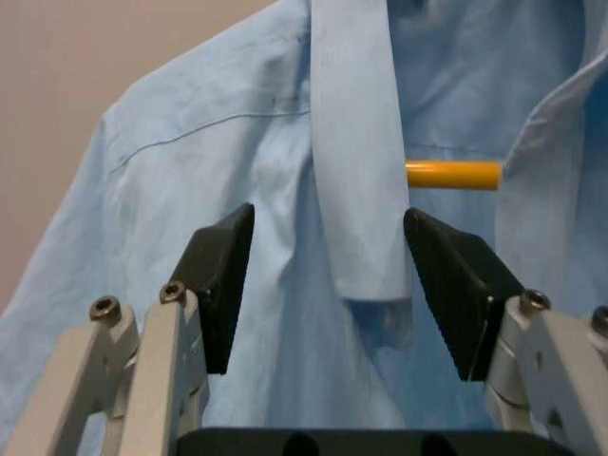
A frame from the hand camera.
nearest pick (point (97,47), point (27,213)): Point (27,213)
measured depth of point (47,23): 41.2 cm
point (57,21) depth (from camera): 41.9 cm
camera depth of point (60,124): 41.6 cm
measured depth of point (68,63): 42.5 cm
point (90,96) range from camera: 44.1 cm
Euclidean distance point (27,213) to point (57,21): 20.3 cm
